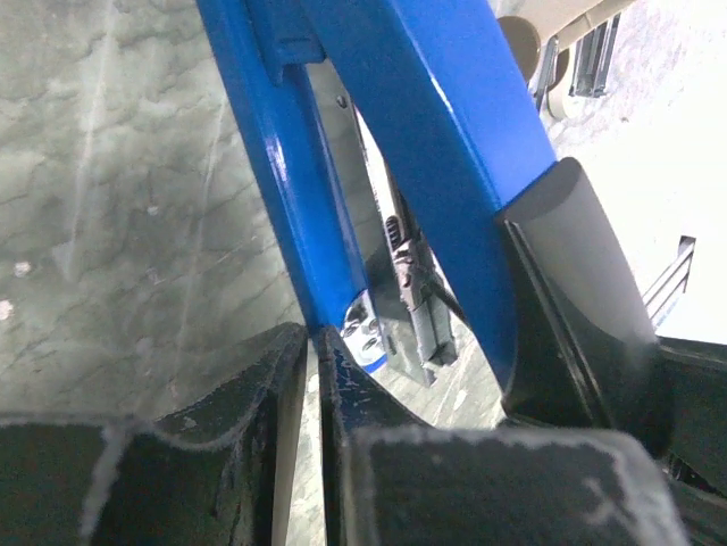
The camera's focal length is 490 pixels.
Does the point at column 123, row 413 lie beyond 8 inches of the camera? no
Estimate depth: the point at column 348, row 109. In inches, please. approximately 4.8 inches
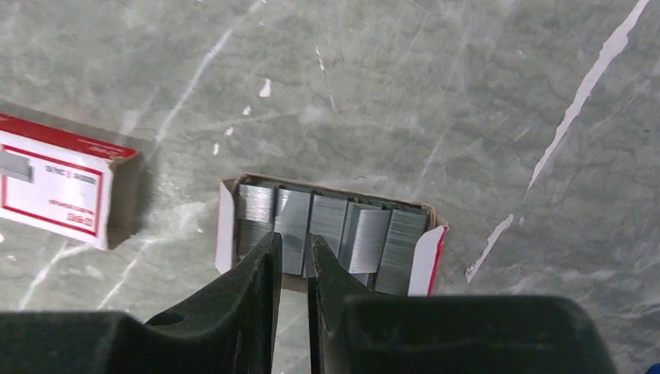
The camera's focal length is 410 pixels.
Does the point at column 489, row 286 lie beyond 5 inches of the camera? yes
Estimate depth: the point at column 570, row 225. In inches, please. approximately 6.0 inches
